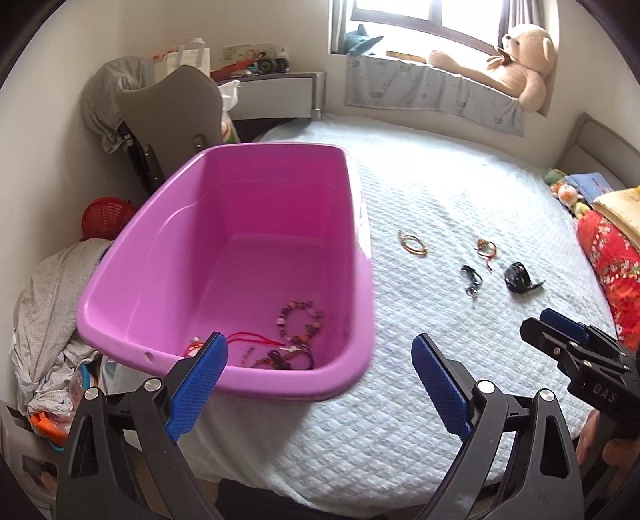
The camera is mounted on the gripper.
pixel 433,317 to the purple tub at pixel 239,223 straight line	39.0 centimeters
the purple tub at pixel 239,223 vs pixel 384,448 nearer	pixel 384,448
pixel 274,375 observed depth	12.3 centimeters
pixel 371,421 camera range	25.8 centimeters
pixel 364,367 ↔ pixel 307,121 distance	118.3 centimeters
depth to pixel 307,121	103.3 centimeters
